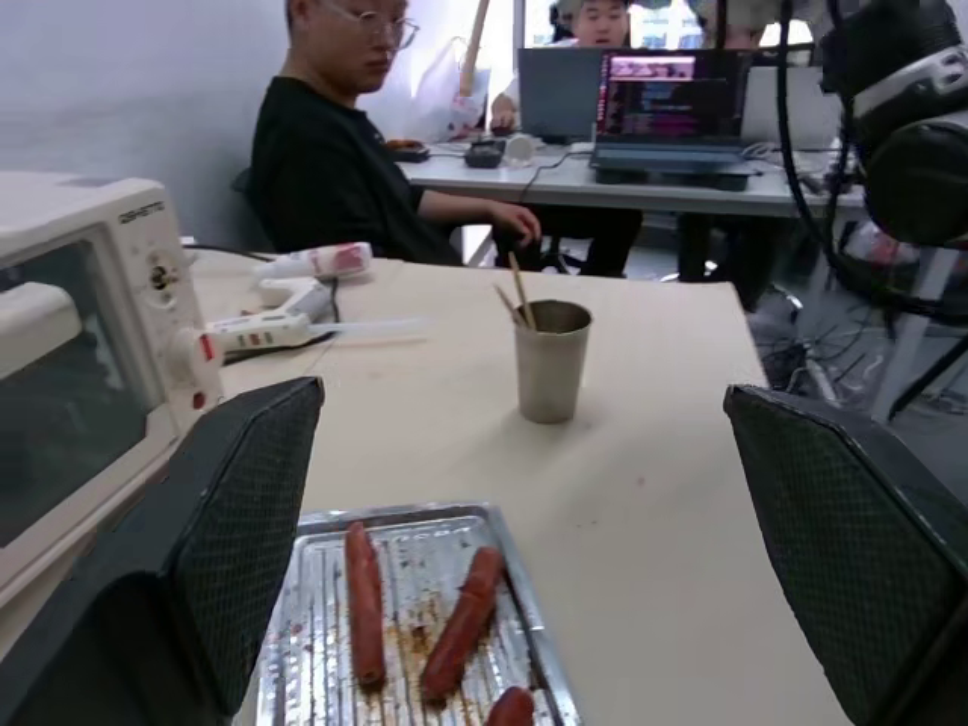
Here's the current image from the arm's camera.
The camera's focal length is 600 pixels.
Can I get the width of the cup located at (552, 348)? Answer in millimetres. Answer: approx. 51 millimetres
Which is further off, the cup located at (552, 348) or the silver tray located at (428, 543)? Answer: the cup
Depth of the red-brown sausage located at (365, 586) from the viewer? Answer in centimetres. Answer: approx. 31.3 centimetres
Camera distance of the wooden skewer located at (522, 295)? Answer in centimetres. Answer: approx. 48.6 centimetres
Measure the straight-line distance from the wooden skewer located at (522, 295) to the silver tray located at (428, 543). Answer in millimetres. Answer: approx. 222 millimetres
